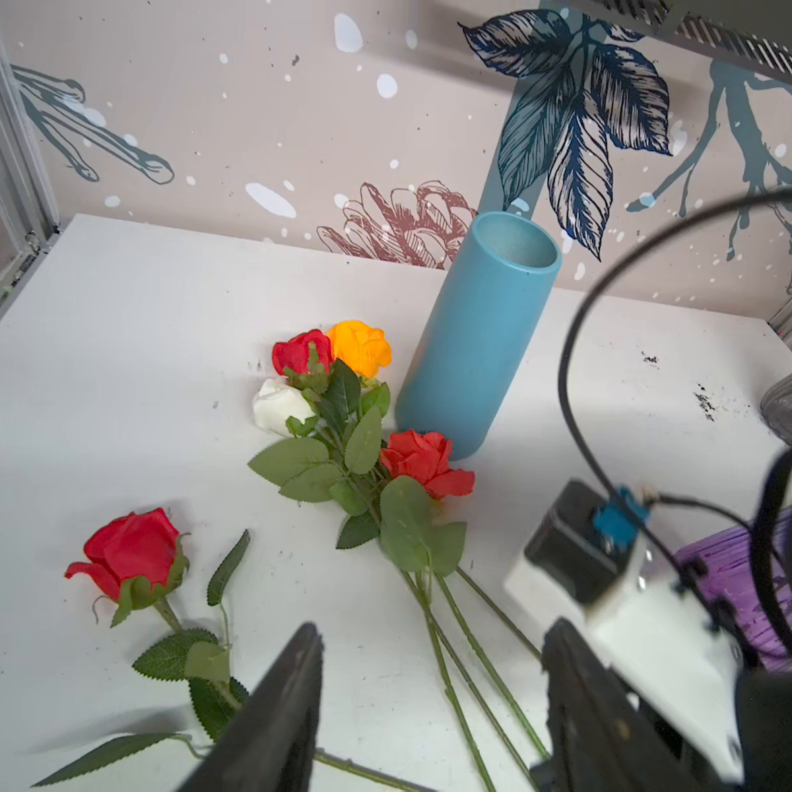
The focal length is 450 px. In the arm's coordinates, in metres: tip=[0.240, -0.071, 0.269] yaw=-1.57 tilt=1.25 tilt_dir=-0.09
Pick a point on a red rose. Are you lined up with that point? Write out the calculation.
Red rose: at (415, 455)
Where the gripper would land if lowered straight down: (322, 782)
Gap right in the image ≈ 0.041 m
Gap up in the image ≈ 0.196 m
Image right, in the arm's axes = (cos(yaw), sin(yaw)) = (cos(-1.57), sin(-1.57)) = (0.001, -1.000)
Image up, in the arm's axes = (-sin(yaw), cos(yaw)) = (1.000, 0.001)
Move = gap right × image right + gap up × image up = 0.041 × (0.001, -1.000) + 0.196 × (1.000, 0.001) = (0.196, -0.041) m
Goal = tip + move = (0.240, -0.071) + (0.196, -0.041) = (0.436, -0.112) m
Length of the move = √(0.196² + (-0.041)²) = 0.200 m
Lined up (within 0.02 m)? 0.200 ≥ 0.02, so no
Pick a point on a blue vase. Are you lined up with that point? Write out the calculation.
Blue vase: at (490, 303)
Where the gripper would land if lowered straight down: (322, 782)
Gap right in the image ≈ 0.066 m
Gap up in the image ≈ 0.235 m
Image right, in the arm's axes = (cos(yaw), sin(yaw)) = (cos(-1.57), sin(-1.57)) = (0.001, -1.000)
Image up, in the arm's axes = (-sin(yaw), cos(yaw)) = (1.000, 0.001)
Move = gap right × image right + gap up × image up = 0.066 × (0.001, -1.000) + 0.235 × (1.000, 0.001) = (0.235, -0.066) m
Goal = tip + move = (0.240, -0.071) + (0.235, -0.066) = (0.475, -0.137) m
Length of the move = √(0.235² + (-0.066)²) = 0.244 m
Lined up (within 0.02 m)? 0.244 ≥ 0.02, so no
